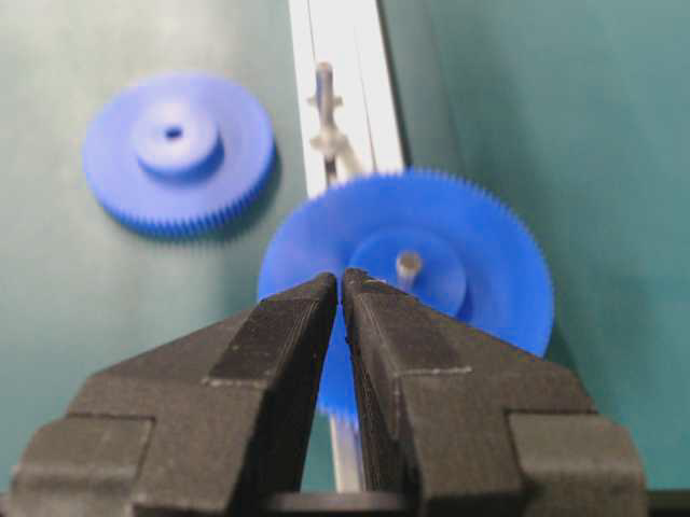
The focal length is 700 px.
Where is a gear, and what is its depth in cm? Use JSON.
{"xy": [178, 151], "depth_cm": 43.2}
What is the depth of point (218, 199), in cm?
42.8
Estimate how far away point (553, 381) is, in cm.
8.3
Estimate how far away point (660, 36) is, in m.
0.501
